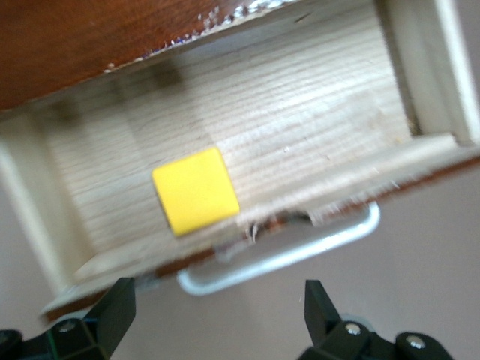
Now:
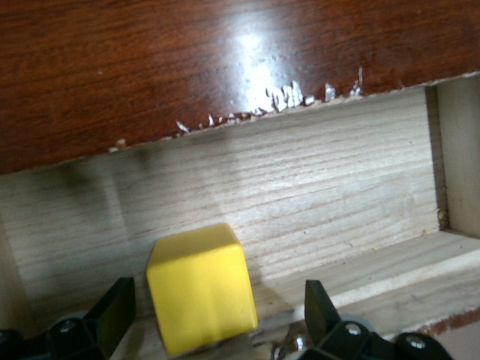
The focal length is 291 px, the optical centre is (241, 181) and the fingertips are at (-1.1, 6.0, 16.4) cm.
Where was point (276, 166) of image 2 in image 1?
[251, 98]
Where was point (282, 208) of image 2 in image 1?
[262, 133]
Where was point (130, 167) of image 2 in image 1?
[139, 113]
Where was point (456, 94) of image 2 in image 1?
[402, 9]
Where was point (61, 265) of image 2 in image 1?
[101, 192]
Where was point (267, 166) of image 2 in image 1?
[244, 99]
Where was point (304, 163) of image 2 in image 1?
[275, 93]
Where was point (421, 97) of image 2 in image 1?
[373, 20]
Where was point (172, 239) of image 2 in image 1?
[175, 162]
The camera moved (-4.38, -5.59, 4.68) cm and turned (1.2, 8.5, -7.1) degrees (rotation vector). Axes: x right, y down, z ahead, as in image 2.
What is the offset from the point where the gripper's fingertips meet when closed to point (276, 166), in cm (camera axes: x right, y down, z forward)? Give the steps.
Match in image 1: (251, 98)
Lens distortion: small
Without the rotation = (251, 98) rotated by (-1.2, -8.5, 7.1) degrees = (218, 103)
Disparity in y = 103 - 166 = -63 px
Pixels from centre = 103 - 181 = -78 px
Depth = (focal length · move down - pixels from centre · move ahead) / disparity = (291 · (-5.59) - (-78) · 4.68) / (-63) = (-1626.69 - (-365.04)) / (-63) = -1261.65 / (-63) = 20.0 cm
Right of the camera = (x - centre x) · depth / focal length = (276 - 241) · 20.0 / 291 = 2.4 cm
Down from the camera = (y - centre y) · depth / focal length = (166 - 181) · 20.0 / 291 = -1.0 cm
Offset = (right, down, depth) - fingertips = (2.4, -1.0, 20.0) - (-1.1, 6.0, 16.4) = (3.5, -7.0, 3.6) cm
If I closed now, would that point be between the fingertips? no
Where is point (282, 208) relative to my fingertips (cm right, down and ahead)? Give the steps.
Match in image 1: (262, 133)
Lens distortion: small
Without the rotation = (262, 133) rotated by (-1.2, -8.5, 7.1) degrees = (224, 140)
Disparity in y = 140 - 208 = -68 px
Pixels from centre = 140 - 181 = -41 px
Depth = (focal length · move down - pixels from centre · move ahead) / disparity = (291 · (-5.59) - (-41) · 4.68) / (-68) = (-1626.69 - (-191.88)) / (-68) = -1434.81 / (-68) = 21.1 cm
Right of the camera = (x - centre x) · depth / focal length = (282 - 241) · 21.1 / 291 = 3.0 cm
Down from the camera = (y - centre y) · depth / focal length = (208 - 181) · 21.1 / 291 = 2.0 cm
Offset = (right, down, depth) - fingertips = (3.0, 2.0, 21.1) - (-1.1, 6.0, 16.4) = (4.1, -4.0, 4.7) cm
If I closed now, would that point be between the fingertips? no
